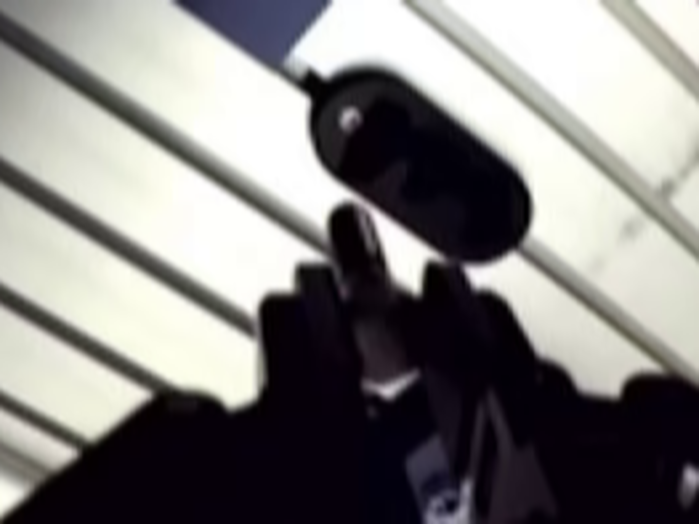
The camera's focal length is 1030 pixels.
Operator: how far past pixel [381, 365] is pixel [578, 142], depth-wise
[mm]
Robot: 242 mm.
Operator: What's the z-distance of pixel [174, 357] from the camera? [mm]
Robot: 438 mm.
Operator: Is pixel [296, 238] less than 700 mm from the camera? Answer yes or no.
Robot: Yes.
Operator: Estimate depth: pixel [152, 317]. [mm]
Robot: 425 mm.
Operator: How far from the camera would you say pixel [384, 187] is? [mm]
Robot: 382 mm.
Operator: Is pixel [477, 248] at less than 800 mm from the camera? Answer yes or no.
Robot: Yes.
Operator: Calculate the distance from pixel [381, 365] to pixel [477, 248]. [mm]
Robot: 235 mm.
